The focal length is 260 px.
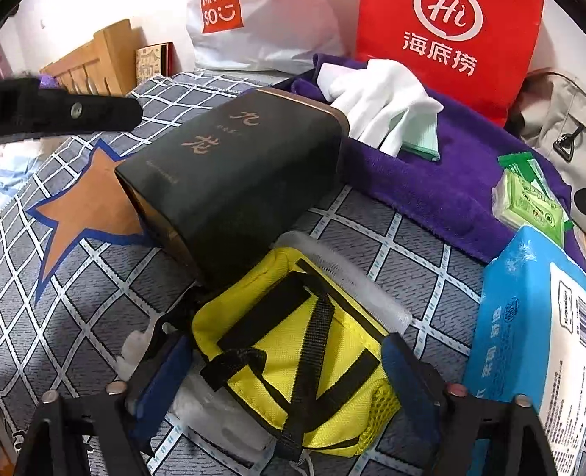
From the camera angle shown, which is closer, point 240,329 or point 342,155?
point 240,329

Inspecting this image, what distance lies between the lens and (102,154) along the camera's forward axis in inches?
8.75

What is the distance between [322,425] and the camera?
0.278 ft

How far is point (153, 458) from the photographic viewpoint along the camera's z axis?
0.269 feet

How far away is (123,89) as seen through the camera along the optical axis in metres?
0.61

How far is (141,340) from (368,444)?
128 millimetres

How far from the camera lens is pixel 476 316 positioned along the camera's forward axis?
0.439 ft

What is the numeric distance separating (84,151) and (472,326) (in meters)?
0.41

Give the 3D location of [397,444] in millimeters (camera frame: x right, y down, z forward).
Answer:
(54, 102, 93)

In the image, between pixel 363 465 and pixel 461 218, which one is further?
pixel 461 218

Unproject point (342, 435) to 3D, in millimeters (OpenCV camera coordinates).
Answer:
(21, 79, 82)

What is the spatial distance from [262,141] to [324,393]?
119mm

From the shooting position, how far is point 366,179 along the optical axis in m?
0.18

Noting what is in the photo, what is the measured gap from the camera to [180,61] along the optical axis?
1.891ft

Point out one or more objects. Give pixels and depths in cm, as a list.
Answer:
- yellow pouch (295, 349): 10.5 cm

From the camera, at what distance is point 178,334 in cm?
9.5

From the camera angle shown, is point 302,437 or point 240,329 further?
point 240,329

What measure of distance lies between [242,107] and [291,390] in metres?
0.15
